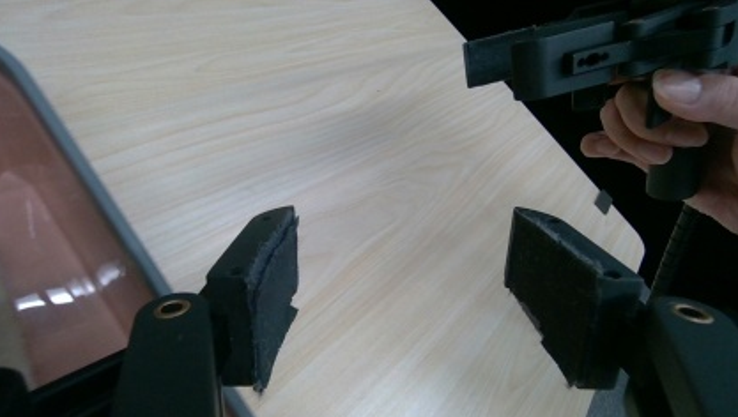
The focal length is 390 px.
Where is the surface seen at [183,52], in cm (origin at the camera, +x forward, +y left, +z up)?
(31.0, 15.0, 12.7)

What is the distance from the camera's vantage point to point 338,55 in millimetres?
403

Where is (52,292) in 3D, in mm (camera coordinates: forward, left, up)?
(192, 159, -42)

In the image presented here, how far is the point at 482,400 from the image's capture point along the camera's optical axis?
28.0 centimetres

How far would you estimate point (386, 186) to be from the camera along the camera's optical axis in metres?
0.342

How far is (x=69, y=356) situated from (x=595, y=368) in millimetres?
222

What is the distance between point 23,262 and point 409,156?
0.293 metres

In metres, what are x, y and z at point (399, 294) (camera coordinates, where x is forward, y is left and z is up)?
(0.292, -0.023, -0.065)

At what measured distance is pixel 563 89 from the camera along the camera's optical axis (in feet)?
0.515

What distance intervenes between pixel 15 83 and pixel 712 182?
0.346m

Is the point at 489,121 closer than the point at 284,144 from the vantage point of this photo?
No

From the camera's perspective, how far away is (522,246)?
0.091 meters

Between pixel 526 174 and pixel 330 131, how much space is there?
25.5 centimetres

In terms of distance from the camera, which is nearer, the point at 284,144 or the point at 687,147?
the point at 687,147

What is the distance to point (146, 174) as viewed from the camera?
24.7cm

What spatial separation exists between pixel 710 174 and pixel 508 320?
0.179 meters

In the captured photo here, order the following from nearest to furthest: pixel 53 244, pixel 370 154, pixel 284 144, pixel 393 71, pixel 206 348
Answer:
pixel 206 348 < pixel 53 244 < pixel 284 144 < pixel 370 154 < pixel 393 71

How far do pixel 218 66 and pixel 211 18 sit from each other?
5.9 cm

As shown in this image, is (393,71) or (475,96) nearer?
(393,71)

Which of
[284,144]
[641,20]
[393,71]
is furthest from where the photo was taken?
[393,71]

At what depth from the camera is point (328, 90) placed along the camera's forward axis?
36.7cm

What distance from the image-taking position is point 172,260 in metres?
0.229

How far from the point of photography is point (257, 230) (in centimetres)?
8.5
